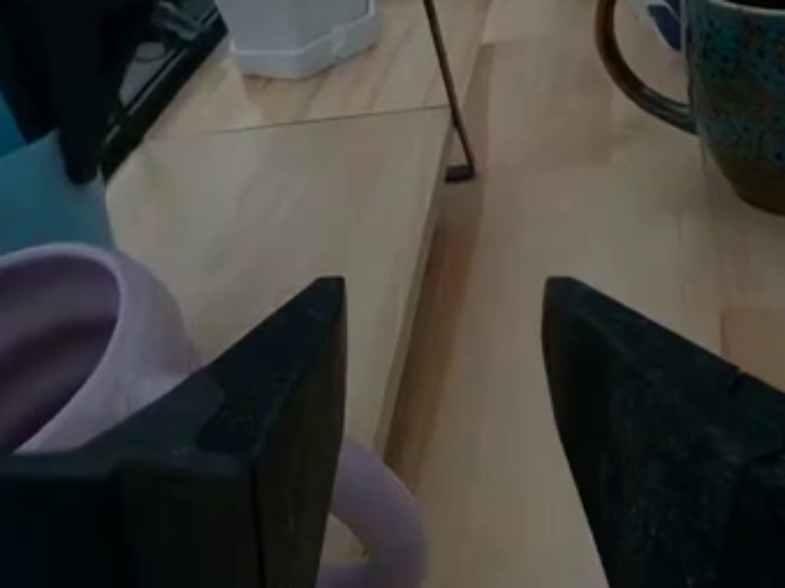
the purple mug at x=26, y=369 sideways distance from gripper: 10.6 cm to the left
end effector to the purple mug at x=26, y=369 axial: 7.1 cm
